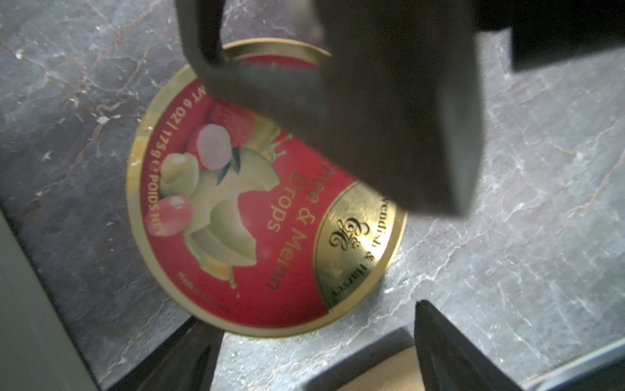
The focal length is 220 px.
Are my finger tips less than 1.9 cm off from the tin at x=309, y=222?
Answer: no
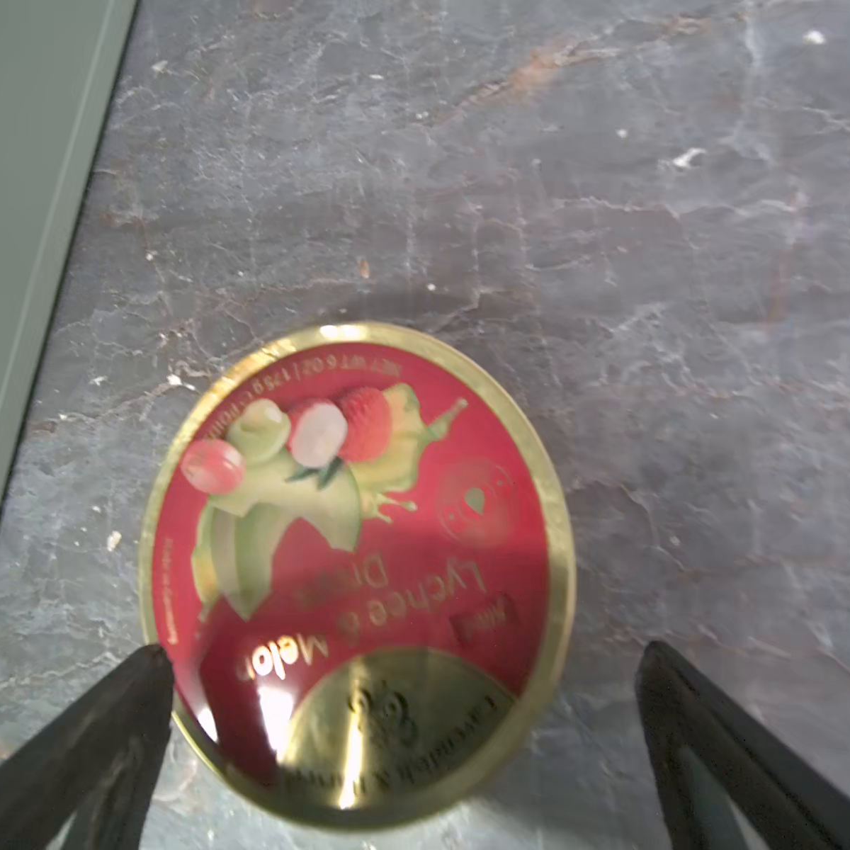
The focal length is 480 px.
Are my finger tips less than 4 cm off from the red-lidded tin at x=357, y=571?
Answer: yes
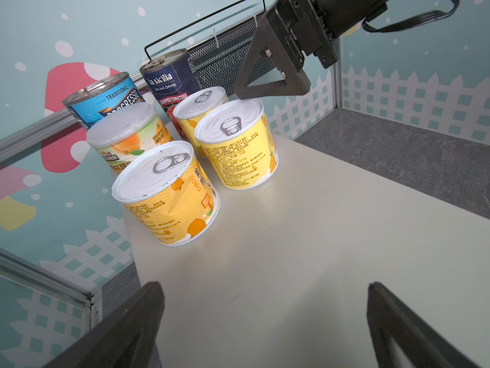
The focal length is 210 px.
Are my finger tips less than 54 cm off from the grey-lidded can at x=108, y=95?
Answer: yes
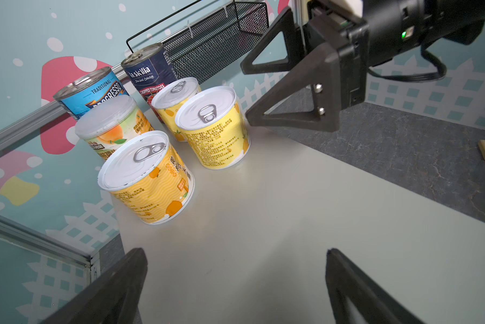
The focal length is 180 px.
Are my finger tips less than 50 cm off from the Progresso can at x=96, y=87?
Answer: yes
